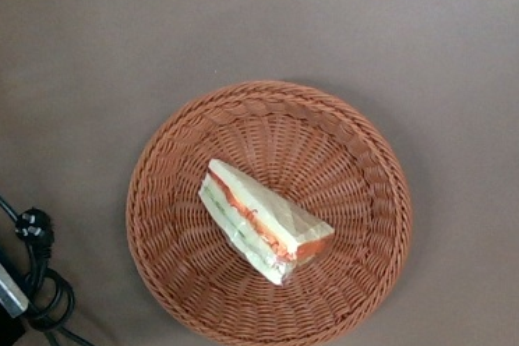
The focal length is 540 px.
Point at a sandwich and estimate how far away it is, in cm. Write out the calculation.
Position in the image: (271, 232)
Opposite edges: (240, 251), (275, 193)
Span in pixels = sqrt((275 - 240)**2 + (251 - 193)**2) = 68 px
Real span ~ 6.8 cm
Distance from the camera = focal length * real span / span in pixels = 540 * 6.8 / 68 = 54.0 cm
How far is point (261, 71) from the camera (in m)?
0.568
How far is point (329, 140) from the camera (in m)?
0.574
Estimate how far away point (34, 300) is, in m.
0.611
